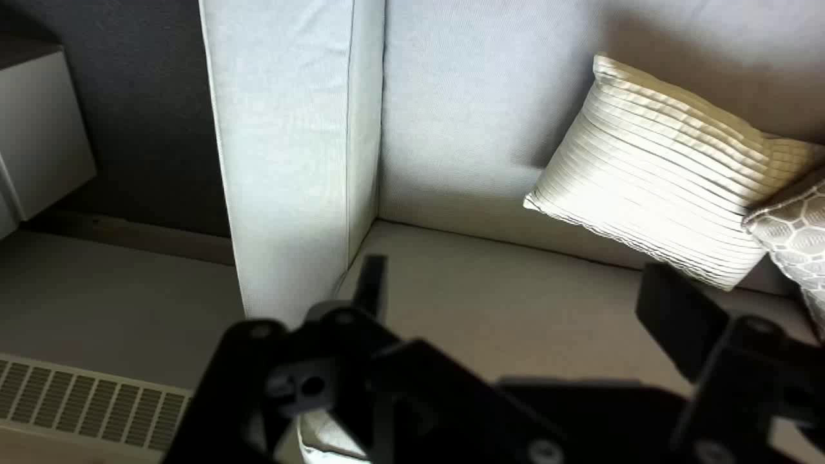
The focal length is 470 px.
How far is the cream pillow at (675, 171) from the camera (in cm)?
69.9
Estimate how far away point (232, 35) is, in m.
0.671
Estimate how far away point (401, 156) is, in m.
0.866
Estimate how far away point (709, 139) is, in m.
0.638
